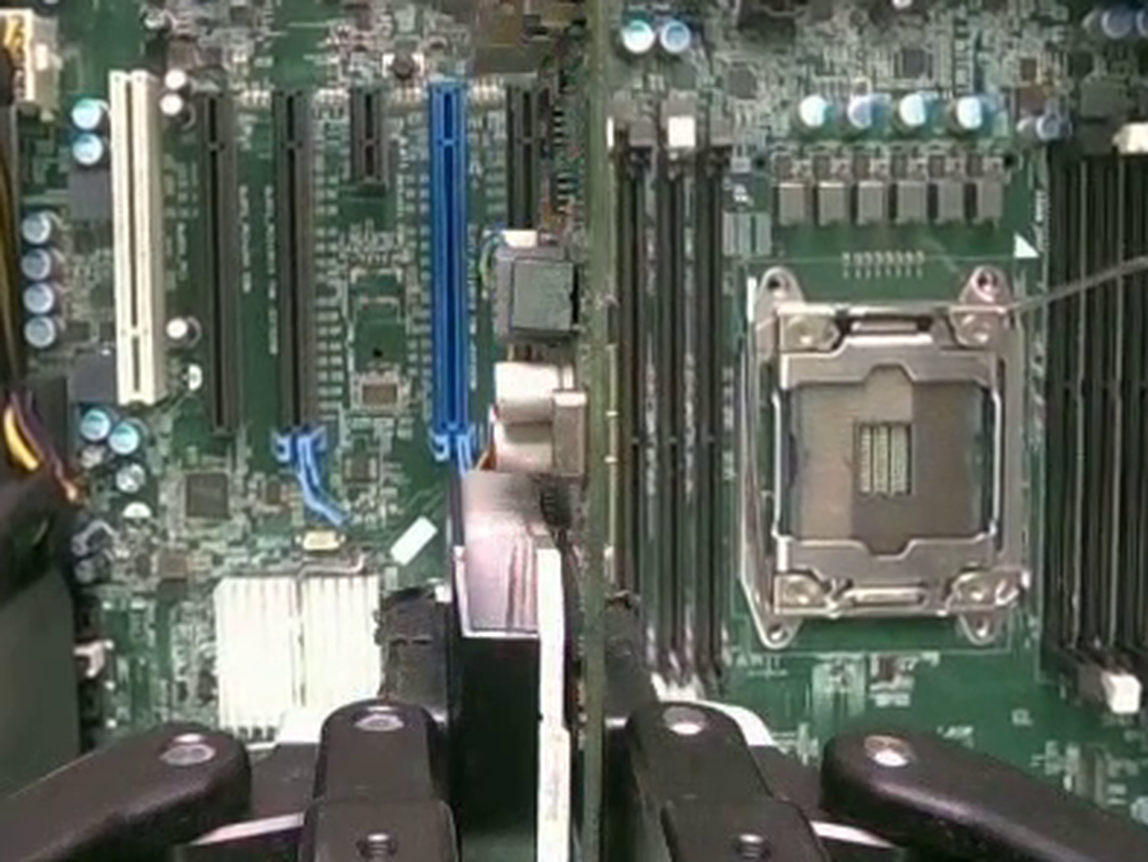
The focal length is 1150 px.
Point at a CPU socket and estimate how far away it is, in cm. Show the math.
Pixel: (883, 433)
Edge pixels: (880, 304), (884, 613)
Apparent size = √((884 - 880)² + (613 - 304)²) = 309 px
Actual size ≈ 8.3 cm
Depth = focal length · actual size / apparent size = 1150 · 8.3 / 309 = 30.9 cm
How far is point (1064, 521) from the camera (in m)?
0.30
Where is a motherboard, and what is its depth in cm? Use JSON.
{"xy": [836, 153], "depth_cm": 30.4}
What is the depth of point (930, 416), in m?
0.30
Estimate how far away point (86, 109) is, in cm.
29.9
